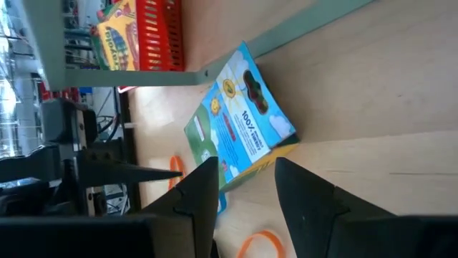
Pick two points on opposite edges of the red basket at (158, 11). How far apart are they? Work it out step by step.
Physical size ≈ 5.2 cm
Edges: (138, 36), (181, 34)
Apparent size = sqrt((181 - 138)^2 + (36 - 34)^2) = 43 px
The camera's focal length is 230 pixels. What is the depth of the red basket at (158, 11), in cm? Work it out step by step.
Depth = focal length * physical size / apparent size = 230 * 5.2 / 43 = 27.8 cm
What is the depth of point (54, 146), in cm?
19.1
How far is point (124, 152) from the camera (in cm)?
51.9
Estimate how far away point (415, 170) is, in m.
0.104
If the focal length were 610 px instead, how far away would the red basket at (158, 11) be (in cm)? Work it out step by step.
Depth = focal length * physical size / apparent size = 610 * 5.2 / 43 = 73.8 cm
